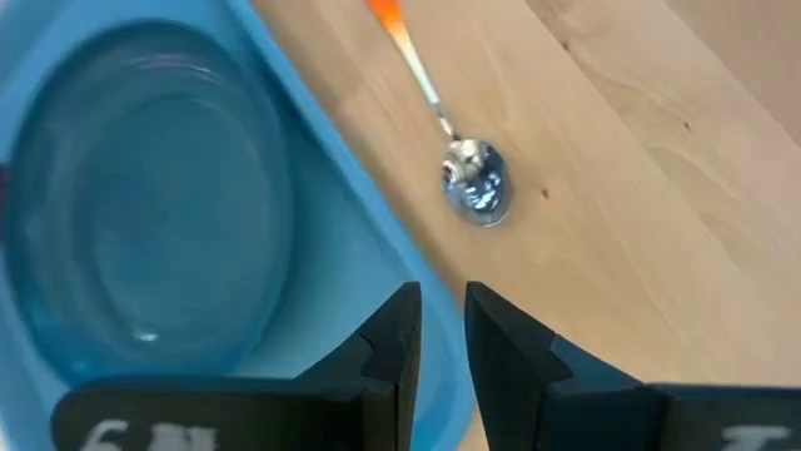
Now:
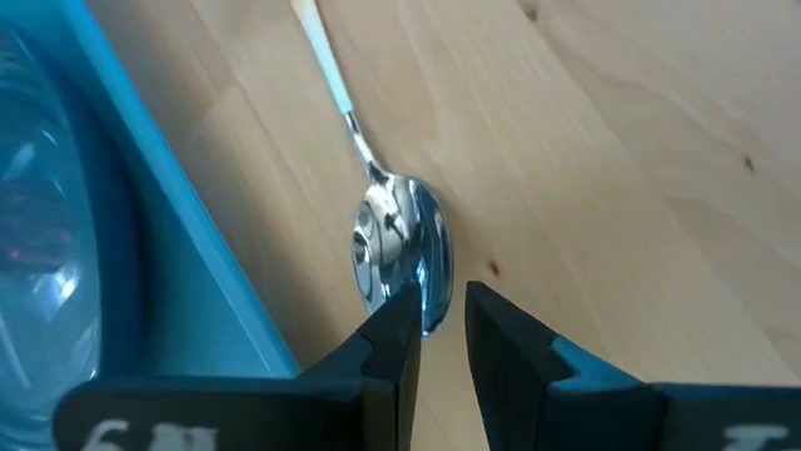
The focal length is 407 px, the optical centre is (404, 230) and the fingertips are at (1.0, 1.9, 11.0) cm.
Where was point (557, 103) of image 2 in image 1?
[583, 98]
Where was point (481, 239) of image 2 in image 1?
[537, 178]
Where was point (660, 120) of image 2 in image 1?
[643, 108]
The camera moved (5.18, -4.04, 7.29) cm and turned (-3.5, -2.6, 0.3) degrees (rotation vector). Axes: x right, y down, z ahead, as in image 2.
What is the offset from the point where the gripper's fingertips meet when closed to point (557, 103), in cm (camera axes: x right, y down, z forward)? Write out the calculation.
Same point in image 1: (583, 98)
Lens distortion: small
With the camera's turn undone = (583, 98) rotated by (3.5, 2.6, -0.3) degrees = (609, 66)
Disparity in x = 609 − 557 = 52 px
Pixels from centre = 609 − 404 = 205 px
Depth = (focal length × move right − pixels from centre × move ahead) ÷ disparity = (407 × 5.18 − 205 × 7.29) ÷ 52 = (2108.26 − 1494.45) ÷ 52 = 613.81 ÷ 52 = 11.8 cm
Right of the camera = (x − centre x) × depth ÷ focal length = (557 − 404) × 11.8 ÷ 407 = 4.4 cm
Down from the camera = (y − centre y) × depth ÷ focal length = (103 − 230) × 11.8 ÷ 407 = -3.7 cm
Offset = (right, down, depth) − fingertips = (4.4, -3.7, 11.8) − (1.0, 1.9, 11.0) = (3.4, -5.6, 0.8) cm
If I closed now, would that point be between the fingertips? no
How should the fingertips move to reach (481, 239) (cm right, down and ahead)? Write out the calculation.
Same point in image 1: (537, 178)
Lens distortion: small
With the camera's turn undone = (537, 178) rotated by (3.5, 2.6, -0.3) degrees = (559, 151)
Disparity in y = 151 − 239 = -88 px
Pixels from centre = 151 − 230 = -79 px
Depth = (focal length × move down − pixels from centre × move ahead) ÷ disparity = (407 × (-4.04) − (-79) × 7.29) ÷ (-88) = (-1644.28 − (-575.91)) ÷ (-88) = -1068.37 ÷ (-88) = 12.1 cm
Right of the camera = (x − centre x) × depth ÷ focal length = (481 − 404) × 12.1 ÷ 407 = 2.3 cm
Down from the camera = (y − centre y) × depth ÷ focal length = (239 − 230) × 12.1 ÷ 407 = 0.3 cm
Offset = (right, down, depth) − fingertips = (2.3, 0.3, 12.1) − (1.0, 1.9, 11.0) = (1.3, -1.6, 1.1) cm
If I closed now, would that point be between the fingertips? no
